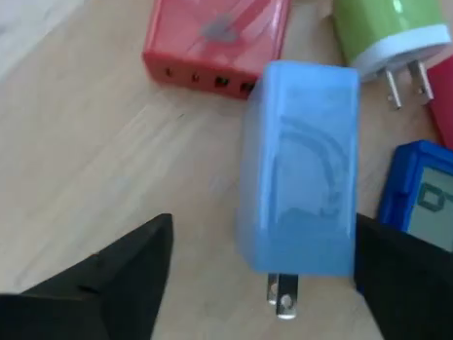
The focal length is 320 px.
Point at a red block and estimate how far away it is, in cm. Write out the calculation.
Location: (216, 31)
Edges: (151, 22), (280, 46)
Size in the image = sqrt((280 - 151)^2 + (46 - 22)^2) = 131 px
True size: about 4.2 cm
Distance from the camera = focal length * true size / size in the image = 320 * 4.2 / 131 = 10.3 cm
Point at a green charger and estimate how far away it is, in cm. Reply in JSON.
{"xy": [392, 27], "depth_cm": 10.6}
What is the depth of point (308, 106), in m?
0.083
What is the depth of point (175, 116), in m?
0.128
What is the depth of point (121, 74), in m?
0.127
